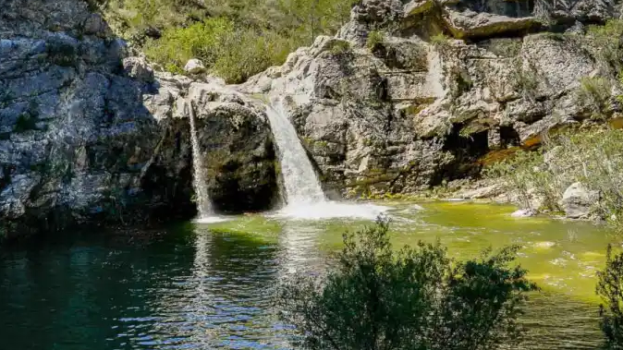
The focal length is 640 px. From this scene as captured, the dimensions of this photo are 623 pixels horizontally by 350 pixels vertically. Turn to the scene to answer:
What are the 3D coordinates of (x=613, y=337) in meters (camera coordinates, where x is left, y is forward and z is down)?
(-5.32, 11.69, 2.89)

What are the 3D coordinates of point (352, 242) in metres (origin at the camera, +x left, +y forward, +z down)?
(-0.70, 11.03, 1.16)

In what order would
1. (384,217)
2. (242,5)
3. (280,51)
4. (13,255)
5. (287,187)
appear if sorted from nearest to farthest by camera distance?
(13,255), (384,217), (287,187), (280,51), (242,5)

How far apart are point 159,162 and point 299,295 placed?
29185 mm

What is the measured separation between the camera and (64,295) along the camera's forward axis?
2151 cm

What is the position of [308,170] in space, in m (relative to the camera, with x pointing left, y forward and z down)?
(0.25, 42.79, -0.30)

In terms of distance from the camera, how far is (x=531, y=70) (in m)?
45.2

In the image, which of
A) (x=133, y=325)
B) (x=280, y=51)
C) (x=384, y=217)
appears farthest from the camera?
(x=280, y=51)

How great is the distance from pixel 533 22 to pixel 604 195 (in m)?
23.4

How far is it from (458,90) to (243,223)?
19.3 m

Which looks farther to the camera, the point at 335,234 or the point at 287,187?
the point at 287,187

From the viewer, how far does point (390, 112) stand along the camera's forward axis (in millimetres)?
45796

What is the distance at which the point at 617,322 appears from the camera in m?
11.6

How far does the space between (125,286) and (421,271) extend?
14866mm

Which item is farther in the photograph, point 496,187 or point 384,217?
point 496,187

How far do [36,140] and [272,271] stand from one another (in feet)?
52.9

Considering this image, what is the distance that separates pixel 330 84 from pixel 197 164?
1110cm

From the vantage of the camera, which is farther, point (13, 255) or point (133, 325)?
point (13, 255)

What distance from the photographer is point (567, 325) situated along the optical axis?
56.2 feet

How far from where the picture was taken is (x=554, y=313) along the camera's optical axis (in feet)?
59.8

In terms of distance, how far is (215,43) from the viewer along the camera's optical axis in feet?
183

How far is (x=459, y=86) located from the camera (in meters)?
46.2

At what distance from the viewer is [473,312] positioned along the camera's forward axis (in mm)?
10588
